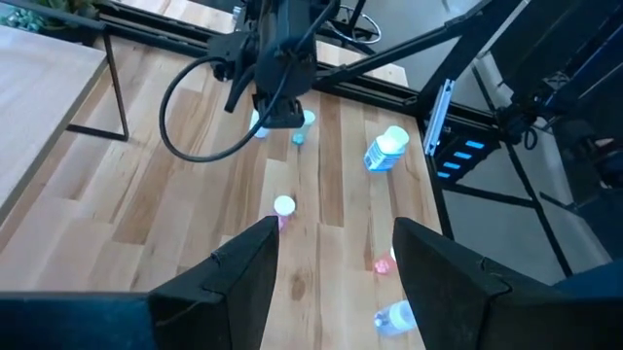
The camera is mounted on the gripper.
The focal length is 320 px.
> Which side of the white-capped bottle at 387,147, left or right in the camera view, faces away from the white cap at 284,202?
Right
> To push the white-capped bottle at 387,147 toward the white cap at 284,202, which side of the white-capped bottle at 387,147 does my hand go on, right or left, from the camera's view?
Right
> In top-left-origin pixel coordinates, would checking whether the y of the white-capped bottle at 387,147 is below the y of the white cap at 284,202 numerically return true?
Yes
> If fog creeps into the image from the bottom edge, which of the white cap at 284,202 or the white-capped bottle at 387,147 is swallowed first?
The white cap
